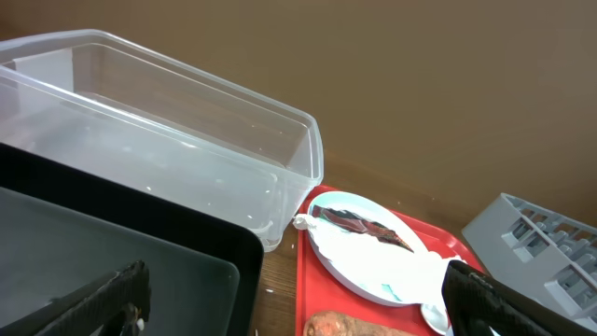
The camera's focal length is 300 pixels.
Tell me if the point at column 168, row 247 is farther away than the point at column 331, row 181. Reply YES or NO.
NO
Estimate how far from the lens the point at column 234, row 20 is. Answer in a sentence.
The point at column 234, row 20 appears at a camera distance of 20.6 inches.
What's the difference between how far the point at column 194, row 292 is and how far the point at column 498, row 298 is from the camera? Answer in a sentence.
The camera's distance to the point at column 194, row 292 is greater than its distance to the point at column 498, row 298 by 7.4 inches.
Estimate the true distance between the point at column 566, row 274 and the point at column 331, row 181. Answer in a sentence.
Measured in 3D, the distance from the point at column 566, row 274 to the point at column 331, row 181 is 13.7 inches.
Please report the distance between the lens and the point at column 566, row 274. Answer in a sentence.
The estimated depth of the point at column 566, row 274 from the camera is 15.7 inches.
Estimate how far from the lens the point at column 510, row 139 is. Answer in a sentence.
In this image, the depth of the point at column 510, row 139 is roughly 24.1 inches.
